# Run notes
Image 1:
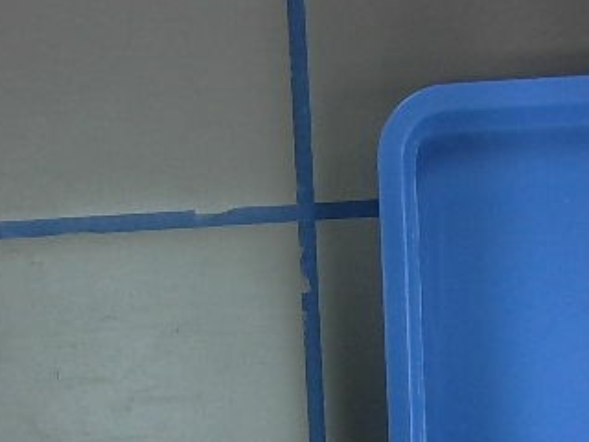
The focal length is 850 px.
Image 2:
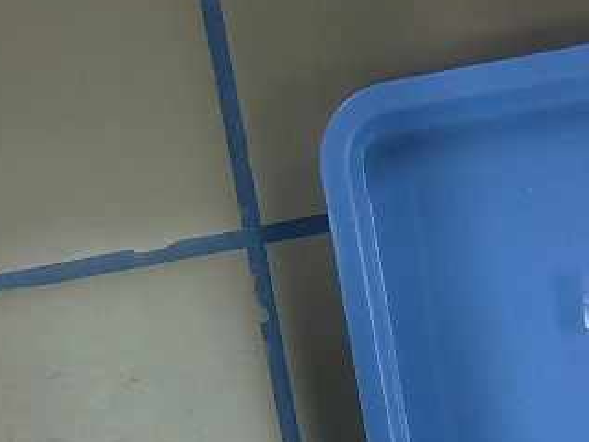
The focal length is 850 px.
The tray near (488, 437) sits 0.467 m from the camera.
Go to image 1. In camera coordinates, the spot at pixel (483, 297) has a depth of 0.497 m.
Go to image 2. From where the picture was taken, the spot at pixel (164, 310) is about 0.456 m away.
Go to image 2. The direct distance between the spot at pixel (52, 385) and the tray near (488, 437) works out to 0.242 m.
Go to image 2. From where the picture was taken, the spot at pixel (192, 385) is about 0.459 m away.
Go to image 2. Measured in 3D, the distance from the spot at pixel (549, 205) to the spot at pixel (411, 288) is 0.085 m.
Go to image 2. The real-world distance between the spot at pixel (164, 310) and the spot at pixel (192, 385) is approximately 0.044 m.
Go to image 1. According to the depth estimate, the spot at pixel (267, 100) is 0.492 m from the camera.
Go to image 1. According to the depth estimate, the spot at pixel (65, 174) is 0.492 m from the camera.
